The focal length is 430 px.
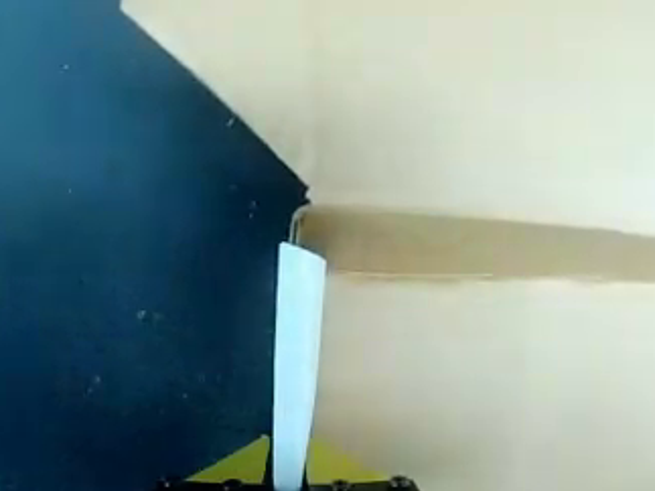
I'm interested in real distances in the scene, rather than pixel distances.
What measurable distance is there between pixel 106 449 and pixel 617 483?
175mm

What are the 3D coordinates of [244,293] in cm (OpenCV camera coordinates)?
(-2.2, 1.2, 11.0)

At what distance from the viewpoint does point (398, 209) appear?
111 millimetres

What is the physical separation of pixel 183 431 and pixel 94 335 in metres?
0.037

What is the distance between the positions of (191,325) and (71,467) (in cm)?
6.0

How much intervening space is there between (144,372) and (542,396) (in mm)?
116

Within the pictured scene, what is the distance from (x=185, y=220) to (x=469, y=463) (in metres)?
0.107

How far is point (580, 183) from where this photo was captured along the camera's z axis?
0.387 ft

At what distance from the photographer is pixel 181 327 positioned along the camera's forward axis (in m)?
0.108

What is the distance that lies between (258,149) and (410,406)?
0.270 ft

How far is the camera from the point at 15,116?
0.115m

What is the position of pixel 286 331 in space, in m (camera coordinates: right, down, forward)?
(-0.009, 0.019, 0.091)

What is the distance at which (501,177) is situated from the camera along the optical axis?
0.116m

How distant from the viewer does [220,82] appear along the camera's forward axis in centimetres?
12.1

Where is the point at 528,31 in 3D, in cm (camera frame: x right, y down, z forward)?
(7.2, -7.7, 12.6)

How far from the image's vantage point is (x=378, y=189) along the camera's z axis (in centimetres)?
11.2

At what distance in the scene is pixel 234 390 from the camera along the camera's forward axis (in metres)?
0.106

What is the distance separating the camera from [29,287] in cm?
10.6
